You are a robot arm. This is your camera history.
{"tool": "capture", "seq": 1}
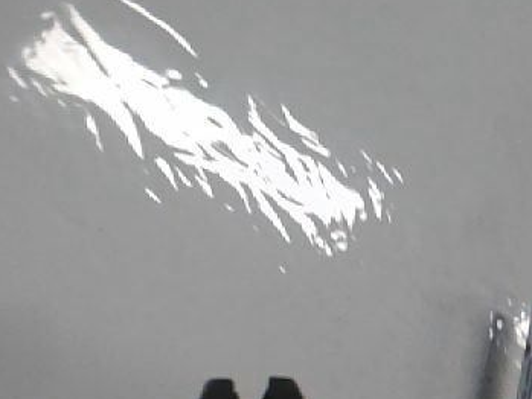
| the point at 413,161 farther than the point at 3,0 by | 8 centimetres |
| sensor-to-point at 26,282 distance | 20 centimetres |
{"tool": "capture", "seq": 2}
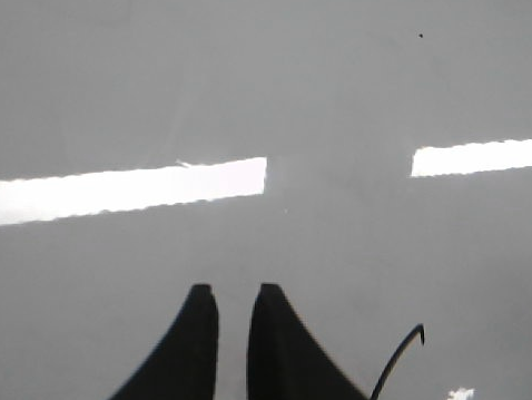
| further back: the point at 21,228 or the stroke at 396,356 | the stroke at 396,356 |
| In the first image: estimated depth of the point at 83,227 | 22 centimetres |
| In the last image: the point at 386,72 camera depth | 43 centimetres |
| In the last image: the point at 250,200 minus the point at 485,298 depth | -5 centimetres |
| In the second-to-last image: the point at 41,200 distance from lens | 21 centimetres |
